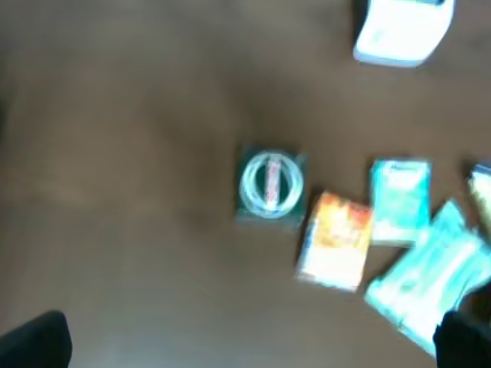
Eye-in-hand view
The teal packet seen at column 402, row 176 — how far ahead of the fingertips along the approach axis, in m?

approximately 0.262 meters

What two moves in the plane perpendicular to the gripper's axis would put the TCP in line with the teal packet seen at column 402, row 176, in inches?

right 5.7 inches, then down 2.7 inches

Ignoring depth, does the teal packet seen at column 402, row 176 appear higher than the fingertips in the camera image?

yes

